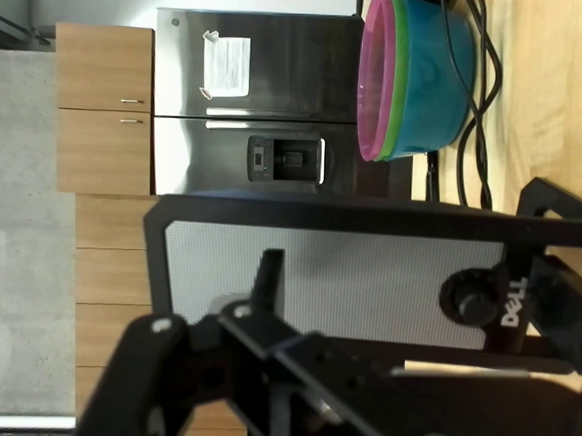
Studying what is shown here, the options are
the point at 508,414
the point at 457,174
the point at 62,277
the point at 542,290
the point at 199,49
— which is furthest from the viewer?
the point at 62,277

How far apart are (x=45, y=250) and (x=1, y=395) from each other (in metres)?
0.91

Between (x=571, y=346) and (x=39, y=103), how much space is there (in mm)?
3127

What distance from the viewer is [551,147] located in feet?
0.65

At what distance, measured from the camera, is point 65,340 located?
2758 millimetres

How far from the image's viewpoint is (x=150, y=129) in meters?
2.25

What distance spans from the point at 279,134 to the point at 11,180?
5.675 feet

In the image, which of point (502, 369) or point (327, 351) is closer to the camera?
point (327, 351)

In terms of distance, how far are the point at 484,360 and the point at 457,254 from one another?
46 mm

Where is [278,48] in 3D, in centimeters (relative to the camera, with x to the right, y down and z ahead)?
(-5.5, -79.0, 207.3)

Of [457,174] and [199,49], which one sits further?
[199,49]

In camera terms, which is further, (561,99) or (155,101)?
(155,101)

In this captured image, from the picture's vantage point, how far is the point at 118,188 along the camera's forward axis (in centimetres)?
229.5

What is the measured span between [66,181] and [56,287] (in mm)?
781

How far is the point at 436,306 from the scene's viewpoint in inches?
6.29

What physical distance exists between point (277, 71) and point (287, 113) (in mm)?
200

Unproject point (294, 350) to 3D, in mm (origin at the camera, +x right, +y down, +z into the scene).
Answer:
(1, 27, 92)

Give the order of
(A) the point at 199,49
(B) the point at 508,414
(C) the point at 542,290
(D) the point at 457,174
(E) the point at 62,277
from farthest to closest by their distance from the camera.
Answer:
(E) the point at 62,277, (A) the point at 199,49, (D) the point at 457,174, (C) the point at 542,290, (B) the point at 508,414

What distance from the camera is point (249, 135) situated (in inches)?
83.62

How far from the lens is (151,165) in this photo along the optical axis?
2266 millimetres

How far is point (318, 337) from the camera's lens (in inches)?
3.79

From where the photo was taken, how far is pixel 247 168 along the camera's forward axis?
2126 millimetres

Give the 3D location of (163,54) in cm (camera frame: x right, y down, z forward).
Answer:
(-59.2, -77.1, 214.2)
